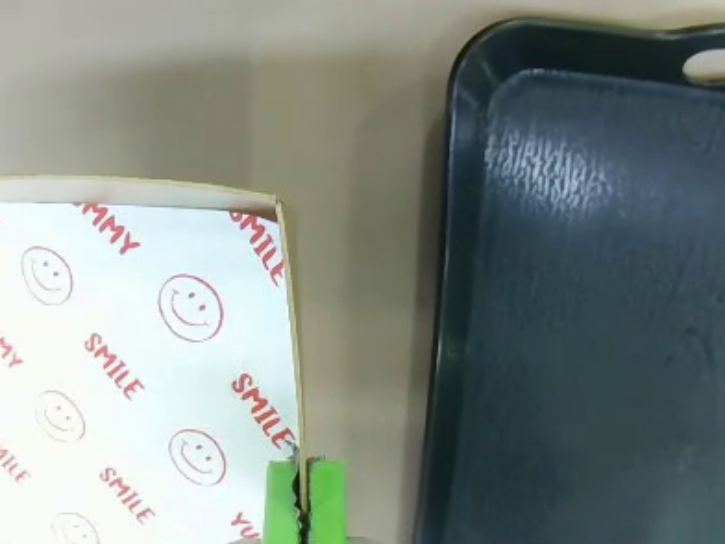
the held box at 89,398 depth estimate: 16 centimeters
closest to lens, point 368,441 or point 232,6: Point 232,6
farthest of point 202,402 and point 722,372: Point 722,372
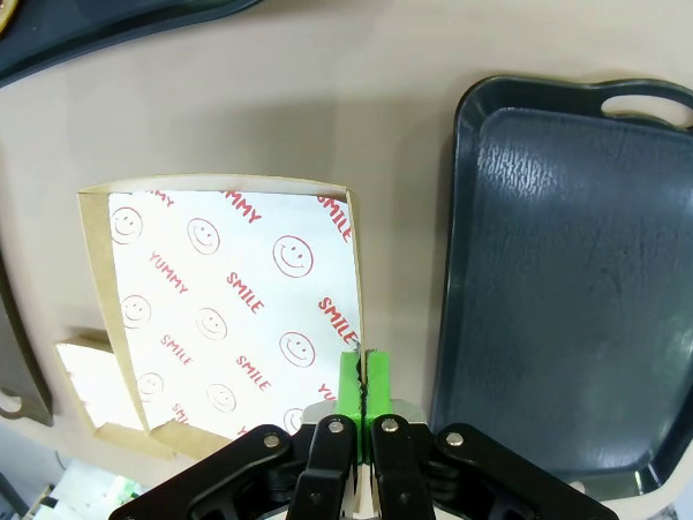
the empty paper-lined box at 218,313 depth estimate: 17 centimeters
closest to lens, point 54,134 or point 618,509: Point 54,134
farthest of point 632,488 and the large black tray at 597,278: Point 632,488
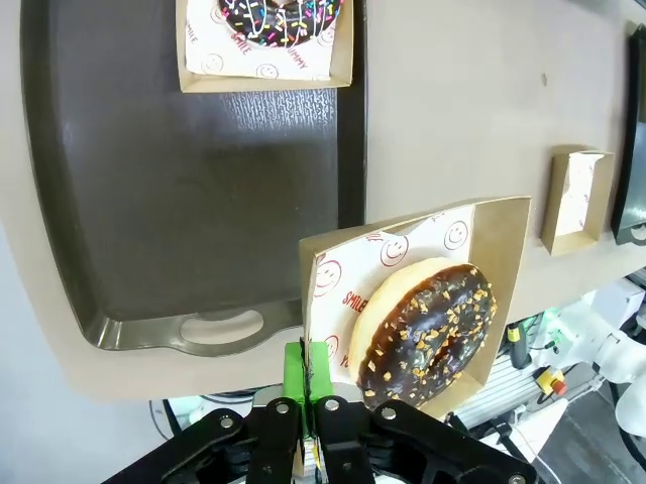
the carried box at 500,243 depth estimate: 18 centimeters
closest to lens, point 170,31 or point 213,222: Point 170,31
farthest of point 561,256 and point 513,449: Point 513,449
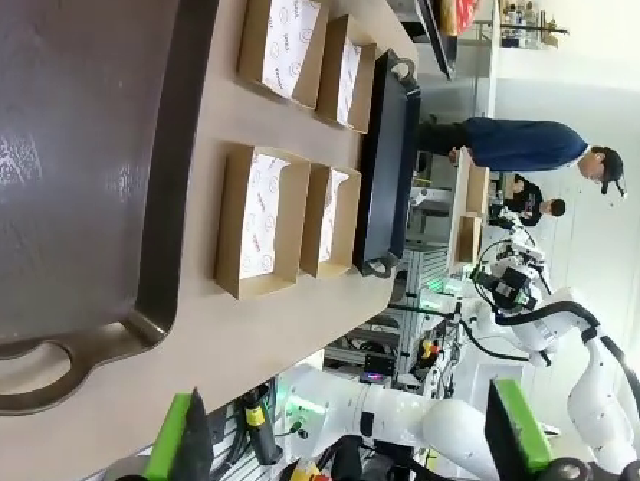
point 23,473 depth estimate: 29 centimeters
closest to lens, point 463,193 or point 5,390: Point 5,390
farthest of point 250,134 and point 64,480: Point 250,134
